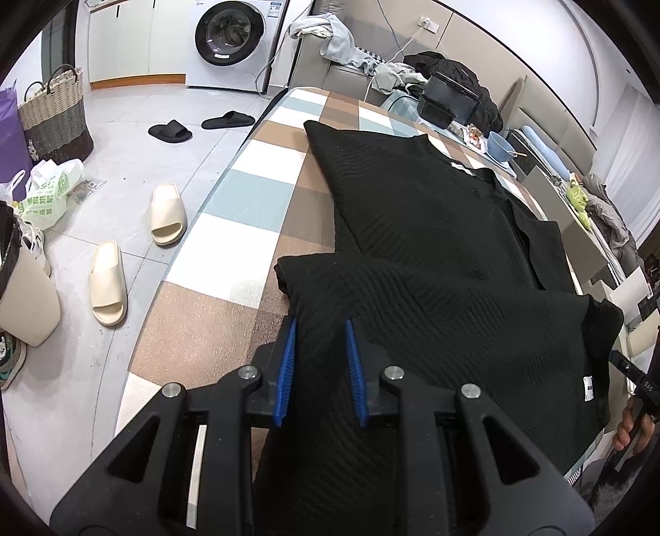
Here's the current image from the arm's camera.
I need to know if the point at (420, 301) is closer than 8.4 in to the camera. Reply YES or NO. YES
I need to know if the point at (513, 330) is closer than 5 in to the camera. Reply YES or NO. NO
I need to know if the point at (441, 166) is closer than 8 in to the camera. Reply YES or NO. NO
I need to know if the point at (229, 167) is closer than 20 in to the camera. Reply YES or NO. YES
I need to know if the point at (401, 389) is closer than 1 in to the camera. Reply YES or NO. NO
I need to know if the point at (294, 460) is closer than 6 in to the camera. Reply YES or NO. YES
